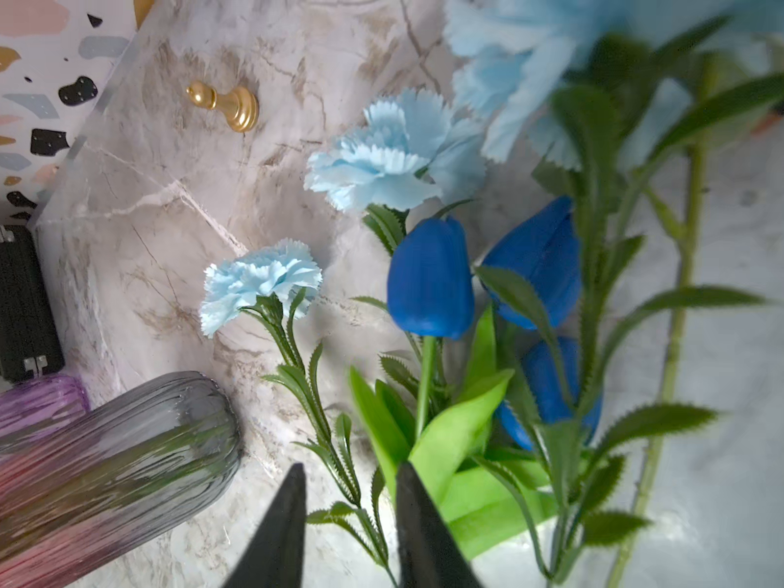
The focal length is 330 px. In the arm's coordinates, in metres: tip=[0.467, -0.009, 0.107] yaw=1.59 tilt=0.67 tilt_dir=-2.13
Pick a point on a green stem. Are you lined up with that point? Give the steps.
Green stem: pixel (425, 388)
Going straight down, the gripper lands at: (423, 407)
Offset right in the image ≈ 0.000 m
Offset up in the image ≈ 0.008 m
Image right, in the arm's axes = (cos(yaw), sin(yaw)) = (cos(1.59), sin(1.59)) = (-0.019, 1.000)
Image up, in the arm's axes = (-sin(yaw), cos(yaw)) = (-1.000, -0.019)
Move = offset right · image right + offset up · image up = 0.000 · (-0.019, 1.000) + 0.008 · (-1.000, -0.019) = (-0.008, 0.000) m
New position = tip + move = (0.467, -0.009) + (-0.008, 0.000) = (0.459, -0.009) m
Distance to move = √((-0.008)² + 0.000²) = 0.008 m
Lined up (within 0.02 m)? 0.008 < 0.02, so yes
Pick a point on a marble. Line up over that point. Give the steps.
Marble: pixel (177, 192)
Going straight down, the gripper lands at: (423, 407)
Offset right in the image ≈ -0.227 m
Offset up in the image ≈ 0.104 m
Image right, in the arm's axes = (cos(yaw), sin(yaw)) = (cos(1.59), sin(1.59)) = (-0.019, 1.000)
Image up, in the arm's axes = (-sin(yaw), cos(yaw)) = (-1.000, -0.019)
Move = offset right · image right + offset up · image up = -0.227 · (-0.019, 1.000) + 0.104 · (-1.000, -0.019) = (-0.100, -0.229) m
New position = tip + move = (0.467, -0.009) + (-0.100, -0.229) = (0.367, -0.238) m
Distance to move = √((-0.100)² + (-0.229)²) = 0.250 m
Lined up before moving (within 0.02 m)? 0.250 ≥ 0.02, so no
